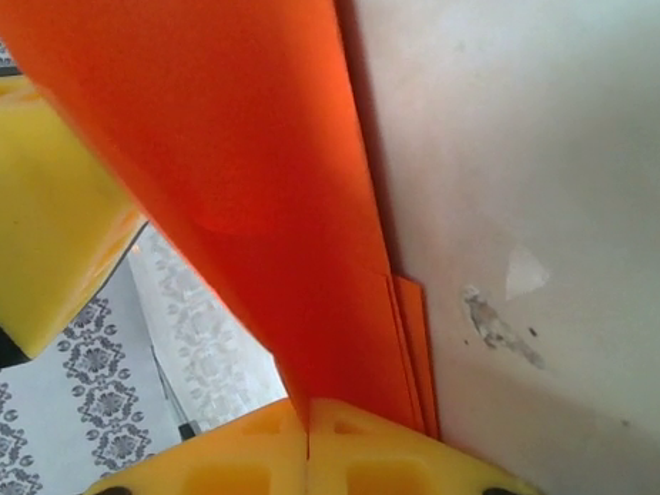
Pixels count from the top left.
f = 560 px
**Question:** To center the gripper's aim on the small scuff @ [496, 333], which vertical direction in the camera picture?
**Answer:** up

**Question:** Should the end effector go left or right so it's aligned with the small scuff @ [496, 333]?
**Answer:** right

